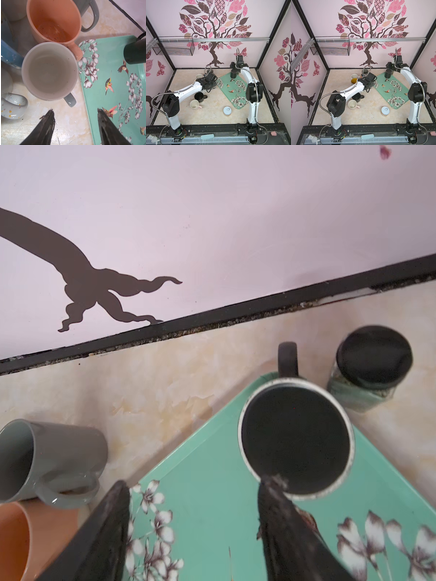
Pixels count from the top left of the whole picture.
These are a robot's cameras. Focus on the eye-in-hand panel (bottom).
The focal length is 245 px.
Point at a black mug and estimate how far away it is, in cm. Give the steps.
Position in the image: (296, 443)
Edge pixels: (246, 463), (333, 397)
Apparent size = sqrt((333 - 246)^2 + (463 - 397)^2) = 109 px
Real size ≈ 7.8 cm
Distance from the camera = focal length * real size / apparent size = 245 * 7.8 / 109 = 17.5 cm
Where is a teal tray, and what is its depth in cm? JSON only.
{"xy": [382, 476], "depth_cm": 22.3}
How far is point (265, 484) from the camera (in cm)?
8.8
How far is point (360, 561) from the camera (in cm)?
21.3
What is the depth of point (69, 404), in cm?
41.2
